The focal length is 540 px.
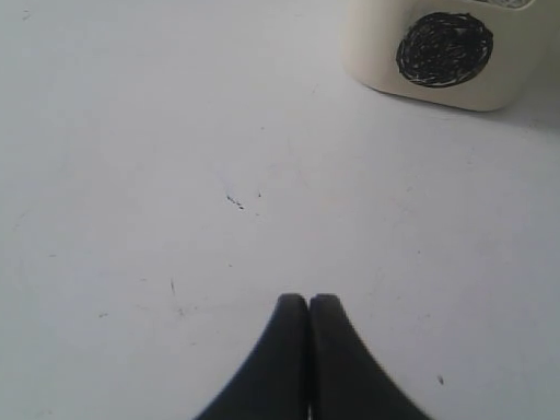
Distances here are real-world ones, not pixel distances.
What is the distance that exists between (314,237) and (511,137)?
203mm

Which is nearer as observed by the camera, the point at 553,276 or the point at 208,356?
the point at 208,356

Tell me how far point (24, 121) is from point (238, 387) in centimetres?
30.1

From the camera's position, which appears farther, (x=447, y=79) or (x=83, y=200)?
(x=447, y=79)

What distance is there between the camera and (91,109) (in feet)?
1.149

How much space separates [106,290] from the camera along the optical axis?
10.00 inches

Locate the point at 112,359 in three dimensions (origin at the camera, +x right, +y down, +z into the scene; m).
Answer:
(-0.069, 0.062, 0.230)

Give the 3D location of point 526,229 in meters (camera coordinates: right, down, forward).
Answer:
(0.153, 0.012, 0.332)

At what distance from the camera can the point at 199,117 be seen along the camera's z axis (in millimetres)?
365

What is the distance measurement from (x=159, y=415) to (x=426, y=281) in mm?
150

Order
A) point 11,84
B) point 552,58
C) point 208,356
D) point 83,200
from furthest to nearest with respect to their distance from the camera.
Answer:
point 552,58 > point 11,84 > point 83,200 > point 208,356

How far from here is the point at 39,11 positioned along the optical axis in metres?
0.433

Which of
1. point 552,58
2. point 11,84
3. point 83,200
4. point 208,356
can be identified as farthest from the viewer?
point 552,58

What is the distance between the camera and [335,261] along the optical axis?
28.8cm

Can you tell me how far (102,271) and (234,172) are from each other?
10.3cm

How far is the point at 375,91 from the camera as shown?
0.424m

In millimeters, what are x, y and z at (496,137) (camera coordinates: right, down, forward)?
(164, -55, 403)

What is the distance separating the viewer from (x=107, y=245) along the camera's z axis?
273 mm

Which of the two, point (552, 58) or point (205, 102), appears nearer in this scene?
point (205, 102)

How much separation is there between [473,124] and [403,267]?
0.173m

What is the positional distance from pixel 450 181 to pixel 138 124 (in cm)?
20.8

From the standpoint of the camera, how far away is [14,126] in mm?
327

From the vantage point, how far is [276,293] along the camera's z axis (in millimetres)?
267
